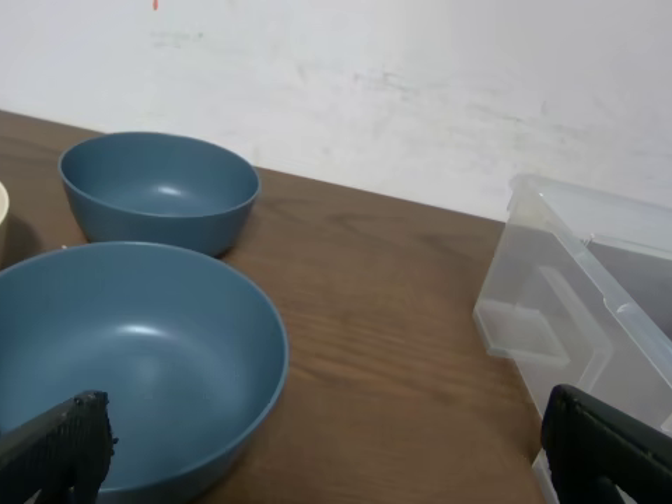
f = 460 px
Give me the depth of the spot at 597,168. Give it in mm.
It's 593mm away.
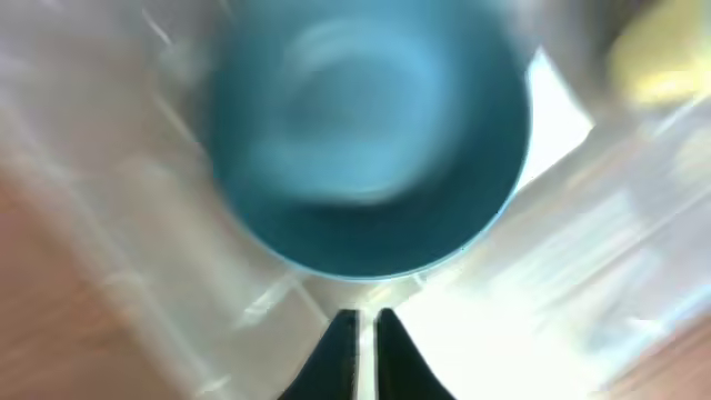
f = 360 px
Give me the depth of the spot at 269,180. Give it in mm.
It's 260mm away.
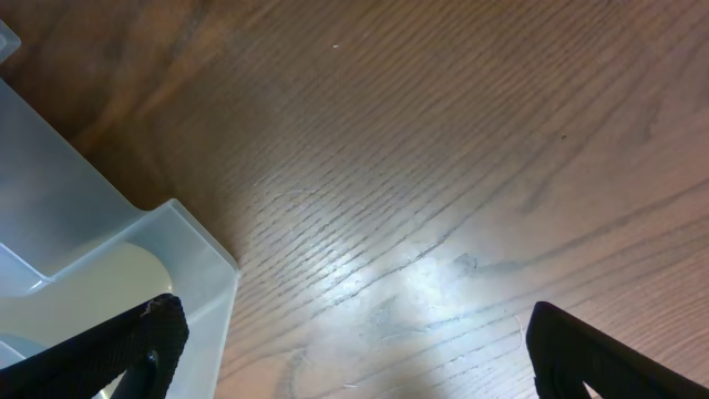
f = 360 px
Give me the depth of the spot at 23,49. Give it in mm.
It's 178mm away.
